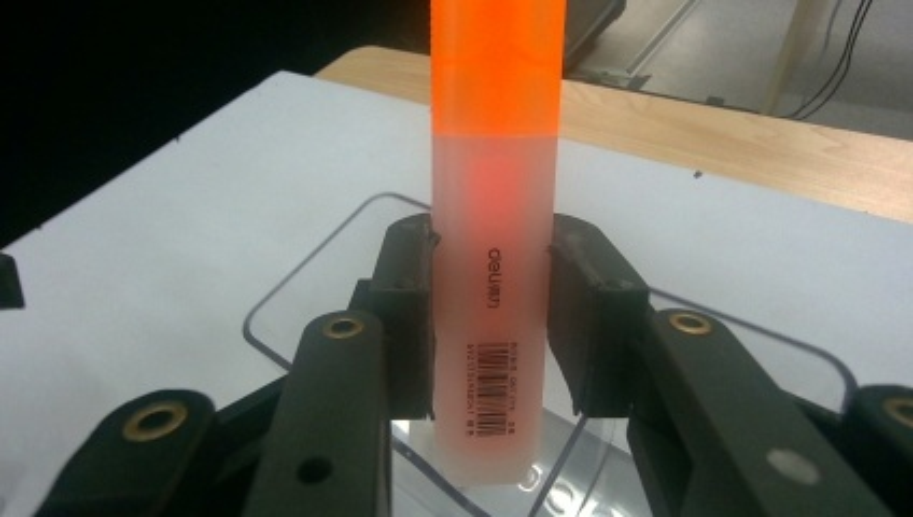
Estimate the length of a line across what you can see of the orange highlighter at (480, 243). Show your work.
Physical size ~ 2.1 cm
Endpoints: (440, 243), (550, 243)
Size in the image = 550 - 440 = 110 px
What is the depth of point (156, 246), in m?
0.319
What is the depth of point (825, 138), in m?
0.304
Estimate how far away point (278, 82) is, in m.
0.460
